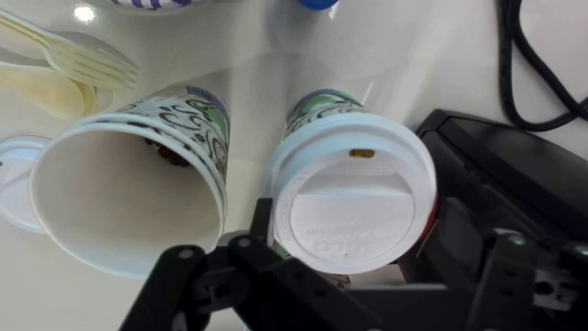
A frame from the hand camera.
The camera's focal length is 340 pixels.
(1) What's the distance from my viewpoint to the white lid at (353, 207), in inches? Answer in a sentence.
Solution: The estimated depth of the white lid at (353, 207) from the camera is 6.8 in.
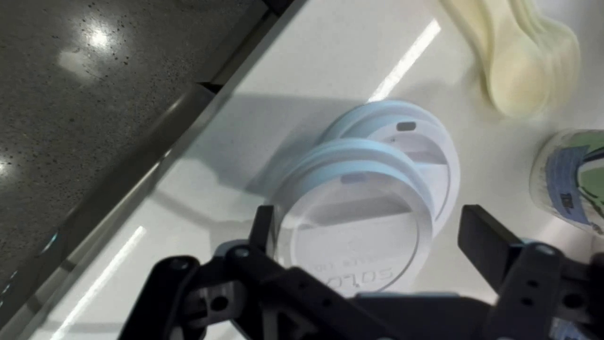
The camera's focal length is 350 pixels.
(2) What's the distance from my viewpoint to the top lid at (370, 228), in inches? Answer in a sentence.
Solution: The estimated depth of the top lid at (370, 228) from the camera is 6.3 in.
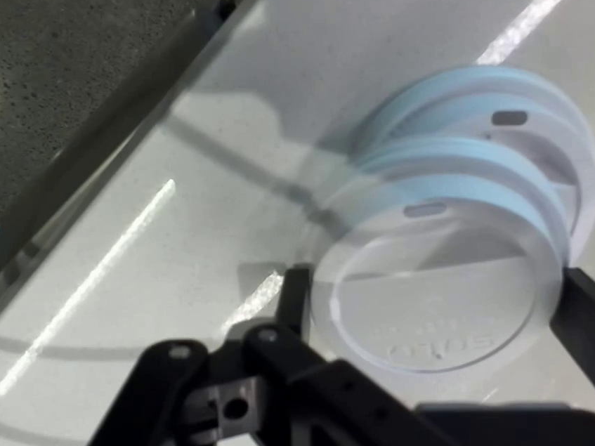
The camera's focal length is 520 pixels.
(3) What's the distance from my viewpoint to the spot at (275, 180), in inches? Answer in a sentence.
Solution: The estimated depth of the spot at (275, 180) from the camera is 6.3 in.
